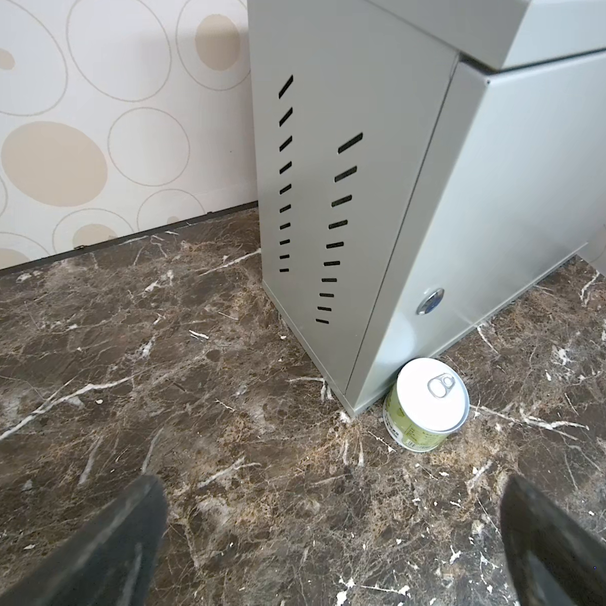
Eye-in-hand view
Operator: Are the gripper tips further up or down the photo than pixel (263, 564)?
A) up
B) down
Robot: A
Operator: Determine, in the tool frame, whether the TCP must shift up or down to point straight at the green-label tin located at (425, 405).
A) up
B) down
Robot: B
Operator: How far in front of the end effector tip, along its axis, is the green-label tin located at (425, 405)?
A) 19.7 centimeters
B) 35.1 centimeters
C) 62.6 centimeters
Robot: A
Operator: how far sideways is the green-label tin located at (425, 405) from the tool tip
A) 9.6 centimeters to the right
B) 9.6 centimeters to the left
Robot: A
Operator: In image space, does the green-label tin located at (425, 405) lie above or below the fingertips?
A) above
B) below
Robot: A
